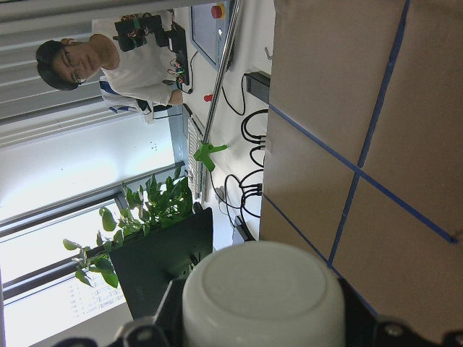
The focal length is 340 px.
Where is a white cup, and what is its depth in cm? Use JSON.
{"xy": [264, 293], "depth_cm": 11.6}
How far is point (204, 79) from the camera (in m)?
1.09
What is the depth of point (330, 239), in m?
0.64
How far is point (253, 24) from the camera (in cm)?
75.6
